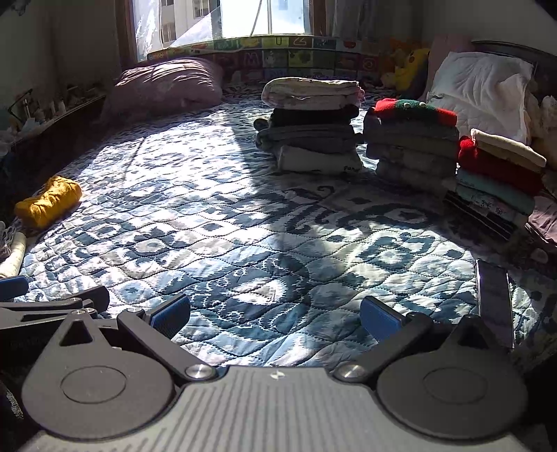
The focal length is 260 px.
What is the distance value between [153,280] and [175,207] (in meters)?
0.19

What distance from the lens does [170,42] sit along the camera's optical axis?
128.5 centimetres

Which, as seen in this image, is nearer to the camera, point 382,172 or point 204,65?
point 382,172

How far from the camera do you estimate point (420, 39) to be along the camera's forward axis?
1.22 meters

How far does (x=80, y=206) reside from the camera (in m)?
0.53

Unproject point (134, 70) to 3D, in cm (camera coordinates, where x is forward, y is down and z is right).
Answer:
(109.1, -96.3, -82.6)

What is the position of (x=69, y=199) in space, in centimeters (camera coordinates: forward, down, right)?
(51.4, -10.0, -55.1)

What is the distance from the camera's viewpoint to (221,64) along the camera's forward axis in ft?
4.67

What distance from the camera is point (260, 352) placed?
0.27m

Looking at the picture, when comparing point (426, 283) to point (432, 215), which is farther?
point (432, 215)

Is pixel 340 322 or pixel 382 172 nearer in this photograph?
pixel 340 322

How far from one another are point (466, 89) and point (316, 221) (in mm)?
768

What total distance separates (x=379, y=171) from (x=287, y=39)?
4.481 ft

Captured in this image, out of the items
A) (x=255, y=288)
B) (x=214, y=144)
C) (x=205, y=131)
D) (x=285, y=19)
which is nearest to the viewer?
(x=255, y=288)

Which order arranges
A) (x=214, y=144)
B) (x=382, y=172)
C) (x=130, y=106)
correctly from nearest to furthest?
(x=382, y=172)
(x=214, y=144)
(x=130, y=106)

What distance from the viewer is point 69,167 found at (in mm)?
804

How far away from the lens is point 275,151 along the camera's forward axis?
22.82 inches

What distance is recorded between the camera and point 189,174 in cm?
60.4

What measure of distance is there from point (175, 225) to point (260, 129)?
12.13 inches

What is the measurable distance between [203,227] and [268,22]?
1616 mm

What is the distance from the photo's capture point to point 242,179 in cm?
56.9

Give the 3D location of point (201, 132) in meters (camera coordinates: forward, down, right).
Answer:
(0.877, -0.388, -0.287)

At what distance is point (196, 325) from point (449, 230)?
0.45m
